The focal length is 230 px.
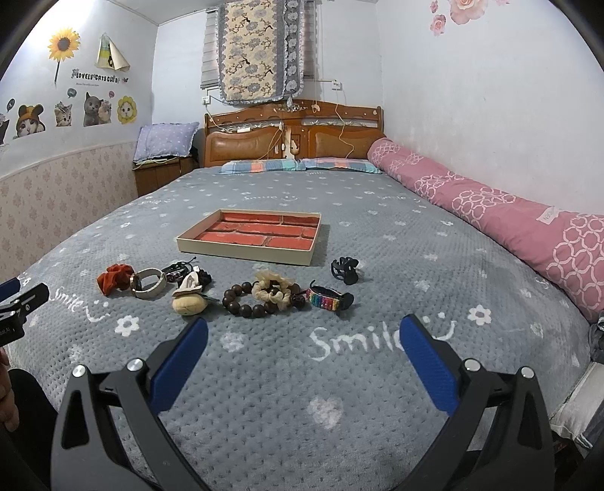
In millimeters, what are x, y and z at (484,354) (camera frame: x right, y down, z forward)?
(253, 148, 223)

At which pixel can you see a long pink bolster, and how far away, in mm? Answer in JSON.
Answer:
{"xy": [491, 212], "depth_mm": 577}

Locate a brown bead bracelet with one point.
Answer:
(242, 302)

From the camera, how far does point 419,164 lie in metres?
1.25

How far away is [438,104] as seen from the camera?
3.455ft

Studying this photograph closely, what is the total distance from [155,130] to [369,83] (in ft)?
7.28

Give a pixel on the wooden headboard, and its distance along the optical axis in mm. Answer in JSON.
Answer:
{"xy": [295, 142], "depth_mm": 2013}

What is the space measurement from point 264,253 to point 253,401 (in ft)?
1.02

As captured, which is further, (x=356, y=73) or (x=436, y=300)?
(x=356, y=73)

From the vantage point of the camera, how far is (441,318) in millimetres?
305

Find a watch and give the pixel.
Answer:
[148, 284]

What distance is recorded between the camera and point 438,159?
1184 mm

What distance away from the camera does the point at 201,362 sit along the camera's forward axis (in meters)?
0.24

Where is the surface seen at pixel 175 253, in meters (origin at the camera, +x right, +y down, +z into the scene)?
(-0.311, 0.015, 0.510)

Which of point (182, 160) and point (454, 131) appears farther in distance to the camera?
point (182, 160)

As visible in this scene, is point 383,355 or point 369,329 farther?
point 369,329

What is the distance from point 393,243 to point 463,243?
0.23 metres

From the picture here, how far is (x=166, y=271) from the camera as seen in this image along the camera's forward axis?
1.430 feet

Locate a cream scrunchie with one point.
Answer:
(273, 291)

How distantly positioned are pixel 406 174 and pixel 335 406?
1.33 metres

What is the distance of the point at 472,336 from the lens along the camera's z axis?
0.26m

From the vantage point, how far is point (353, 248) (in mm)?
536

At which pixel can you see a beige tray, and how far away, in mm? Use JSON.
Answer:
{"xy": [249, 254], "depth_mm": 482}
